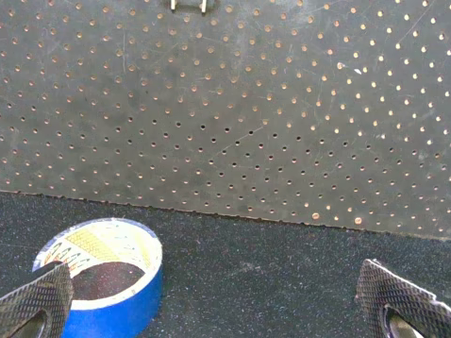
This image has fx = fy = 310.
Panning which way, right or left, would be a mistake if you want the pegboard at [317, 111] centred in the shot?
left
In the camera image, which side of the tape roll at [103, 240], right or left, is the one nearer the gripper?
right
